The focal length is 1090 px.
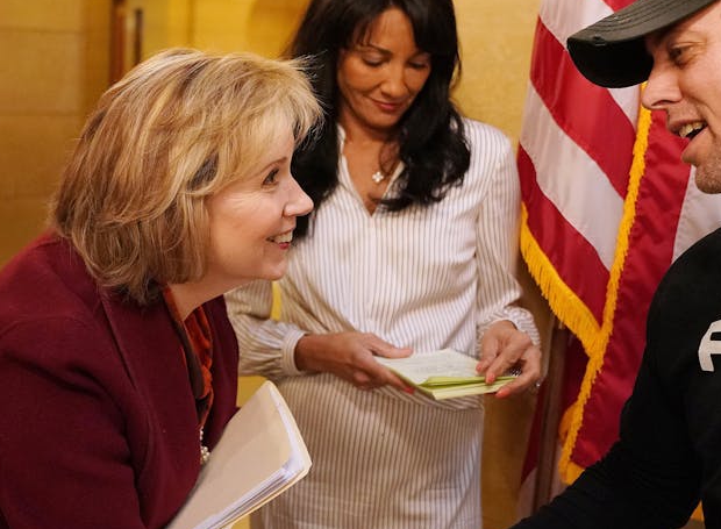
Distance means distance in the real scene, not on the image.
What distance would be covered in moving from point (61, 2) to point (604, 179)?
5.04m

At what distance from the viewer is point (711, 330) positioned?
1619 mm

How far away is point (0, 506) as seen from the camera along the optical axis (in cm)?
149

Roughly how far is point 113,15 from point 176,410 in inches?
493

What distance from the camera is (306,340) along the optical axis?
252 centimetres

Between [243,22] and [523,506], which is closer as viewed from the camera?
[523,506]

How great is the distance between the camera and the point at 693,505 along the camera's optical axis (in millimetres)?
1894

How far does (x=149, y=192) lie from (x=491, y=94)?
1.81 metres

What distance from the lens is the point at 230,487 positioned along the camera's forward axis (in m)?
1.60

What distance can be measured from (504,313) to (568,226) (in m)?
0.29

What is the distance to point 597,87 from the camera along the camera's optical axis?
2.71 meters

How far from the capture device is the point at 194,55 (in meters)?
1.72

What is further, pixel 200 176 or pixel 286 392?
pixel 286 392

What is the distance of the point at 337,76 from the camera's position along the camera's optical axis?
2631 millimetres

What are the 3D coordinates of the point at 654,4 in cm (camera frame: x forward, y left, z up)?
(156, -42, 37)

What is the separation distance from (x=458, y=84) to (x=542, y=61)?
0.83 feet

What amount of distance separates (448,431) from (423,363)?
0.33m

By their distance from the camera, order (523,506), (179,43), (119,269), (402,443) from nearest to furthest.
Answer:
(119,269)
(402,443)
(523,506)
(179,43)

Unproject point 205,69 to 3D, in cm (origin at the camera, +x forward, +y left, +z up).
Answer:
(167, 23, 29)

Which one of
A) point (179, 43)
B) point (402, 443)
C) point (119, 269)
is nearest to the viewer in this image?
point (119, 269)

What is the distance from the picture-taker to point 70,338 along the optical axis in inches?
57.4

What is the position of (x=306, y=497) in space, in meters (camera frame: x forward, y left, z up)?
(2.59, 0.13, -0.55)

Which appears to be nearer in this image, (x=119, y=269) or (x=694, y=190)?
(x=119, y=269)
